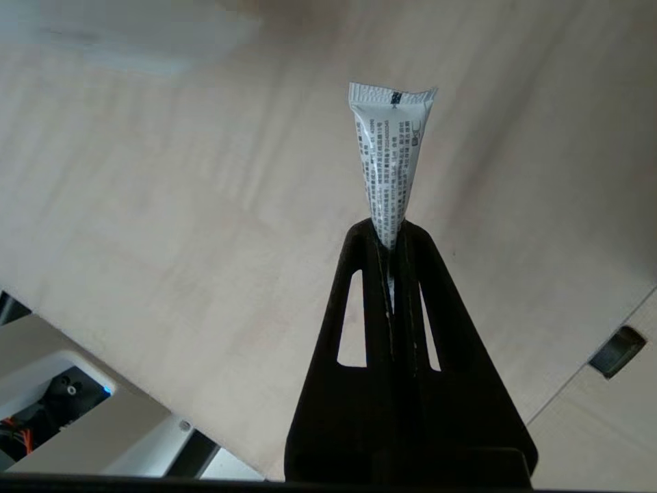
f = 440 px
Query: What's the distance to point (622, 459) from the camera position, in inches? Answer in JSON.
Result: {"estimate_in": 36.1}
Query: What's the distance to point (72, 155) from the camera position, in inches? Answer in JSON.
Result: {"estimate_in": 8.1}
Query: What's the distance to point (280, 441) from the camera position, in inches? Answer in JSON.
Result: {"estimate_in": 8.3}
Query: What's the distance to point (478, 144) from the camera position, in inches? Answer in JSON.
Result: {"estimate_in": 6.2}
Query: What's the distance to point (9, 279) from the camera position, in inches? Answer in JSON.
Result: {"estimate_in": 9.3}
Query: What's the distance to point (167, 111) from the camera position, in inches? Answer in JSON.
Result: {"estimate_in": 7.4}
